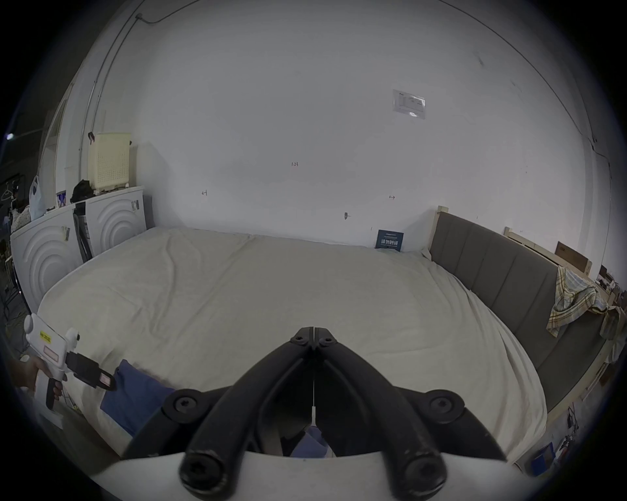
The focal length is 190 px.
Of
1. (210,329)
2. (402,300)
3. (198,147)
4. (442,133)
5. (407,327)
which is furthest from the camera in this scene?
(198,147)

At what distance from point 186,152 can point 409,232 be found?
1.672m

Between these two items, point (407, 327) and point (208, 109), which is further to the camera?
point (208, 109)

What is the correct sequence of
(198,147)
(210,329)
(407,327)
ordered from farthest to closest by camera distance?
1. (198,147)
2. (407,327)
3. (210,329)

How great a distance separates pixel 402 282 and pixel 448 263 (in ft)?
1.212

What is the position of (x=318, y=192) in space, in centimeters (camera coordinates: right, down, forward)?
(3.2, -35.2, 107.9)

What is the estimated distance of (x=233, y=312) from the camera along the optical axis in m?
0.480

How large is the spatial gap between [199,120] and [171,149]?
324 mm

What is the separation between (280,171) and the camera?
41.24 inches

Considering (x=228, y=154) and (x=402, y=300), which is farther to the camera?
(x=228, y=154)

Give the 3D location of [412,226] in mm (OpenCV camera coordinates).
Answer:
(653, -160, 1102)

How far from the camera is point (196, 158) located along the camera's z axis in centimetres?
103.5

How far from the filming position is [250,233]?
3.936ft

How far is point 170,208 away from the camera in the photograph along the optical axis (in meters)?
1.178

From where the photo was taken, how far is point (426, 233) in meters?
1.108

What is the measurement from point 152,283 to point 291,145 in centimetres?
100.2

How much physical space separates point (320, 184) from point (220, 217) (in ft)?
2.352

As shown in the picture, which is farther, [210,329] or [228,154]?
[228,154]

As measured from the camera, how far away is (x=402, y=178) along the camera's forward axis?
1005 mm

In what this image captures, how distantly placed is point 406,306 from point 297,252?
1.881 ft

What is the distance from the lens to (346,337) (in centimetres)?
44.3

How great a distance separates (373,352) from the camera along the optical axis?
0.394 metres

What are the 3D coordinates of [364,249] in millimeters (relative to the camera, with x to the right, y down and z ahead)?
(308, -11, 1085)
